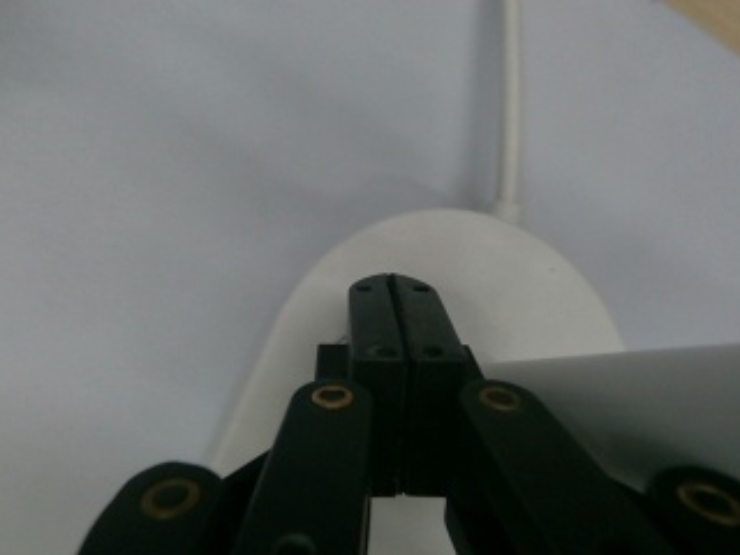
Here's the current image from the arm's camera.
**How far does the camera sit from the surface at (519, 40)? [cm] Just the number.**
18.1

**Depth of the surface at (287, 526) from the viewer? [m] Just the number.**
0.048

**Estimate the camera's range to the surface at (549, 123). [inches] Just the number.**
7.2

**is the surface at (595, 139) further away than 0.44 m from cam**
No.

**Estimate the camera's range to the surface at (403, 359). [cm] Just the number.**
7.4

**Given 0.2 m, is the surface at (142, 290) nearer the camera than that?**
Yes.

